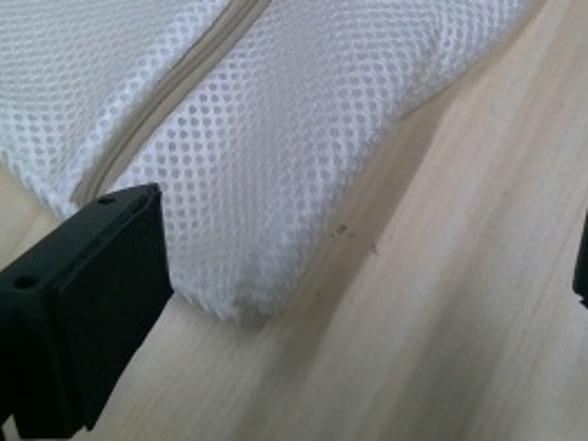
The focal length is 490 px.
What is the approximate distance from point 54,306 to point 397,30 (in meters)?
0.120

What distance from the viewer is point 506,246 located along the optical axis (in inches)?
5.28

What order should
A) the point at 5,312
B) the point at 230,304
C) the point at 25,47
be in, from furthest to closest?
the point at 25,47
the point at 230,304
the point at 5,312

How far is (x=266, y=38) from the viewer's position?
6.21 inches

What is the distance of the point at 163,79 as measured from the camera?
157mm

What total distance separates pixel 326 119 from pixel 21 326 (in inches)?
3.72

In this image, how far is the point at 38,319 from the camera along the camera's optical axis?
6.6 centimetres

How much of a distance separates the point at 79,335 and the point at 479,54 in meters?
0.138

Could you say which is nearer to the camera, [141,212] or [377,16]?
[141,212]

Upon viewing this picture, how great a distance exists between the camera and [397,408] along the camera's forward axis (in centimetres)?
12.7

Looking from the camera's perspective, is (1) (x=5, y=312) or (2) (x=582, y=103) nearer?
(1) (x=5, y=312)

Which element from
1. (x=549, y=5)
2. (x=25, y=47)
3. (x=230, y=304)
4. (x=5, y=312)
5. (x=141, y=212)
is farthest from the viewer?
(x=25, y=47)

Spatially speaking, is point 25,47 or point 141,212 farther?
point 25,47

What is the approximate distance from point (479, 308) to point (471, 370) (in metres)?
0.017

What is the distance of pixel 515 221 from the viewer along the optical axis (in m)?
0.136

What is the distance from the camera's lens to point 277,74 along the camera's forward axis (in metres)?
0.151

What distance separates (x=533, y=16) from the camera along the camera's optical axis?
0.503 ft

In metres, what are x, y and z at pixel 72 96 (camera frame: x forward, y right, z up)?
(0.164, -0.072, 0.041)

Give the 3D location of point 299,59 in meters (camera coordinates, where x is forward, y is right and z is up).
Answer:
(0.149, 0.002, 0.050)

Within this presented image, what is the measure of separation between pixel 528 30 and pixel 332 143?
81 millimetres

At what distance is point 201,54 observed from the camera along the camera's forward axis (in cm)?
15.8

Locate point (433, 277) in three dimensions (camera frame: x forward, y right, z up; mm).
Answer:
(135, 40, -16)

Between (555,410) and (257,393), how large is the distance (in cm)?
7.9
